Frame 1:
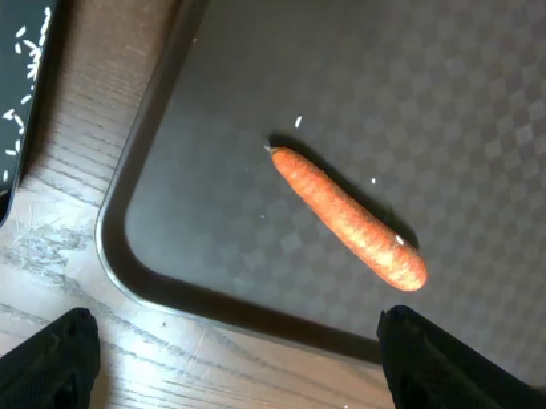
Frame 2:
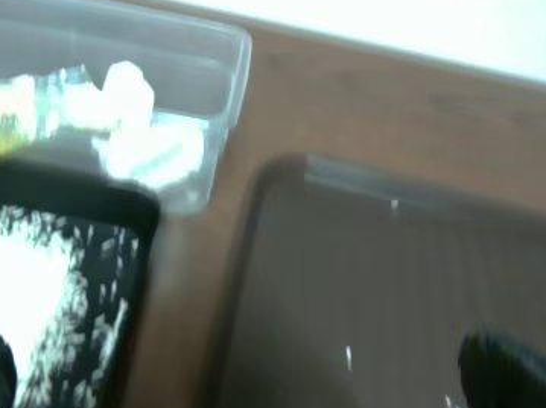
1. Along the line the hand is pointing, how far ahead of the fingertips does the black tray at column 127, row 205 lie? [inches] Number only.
9.3
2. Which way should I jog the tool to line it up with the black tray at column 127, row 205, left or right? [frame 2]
left
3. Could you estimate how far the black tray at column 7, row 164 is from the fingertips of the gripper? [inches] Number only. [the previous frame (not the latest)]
7.5
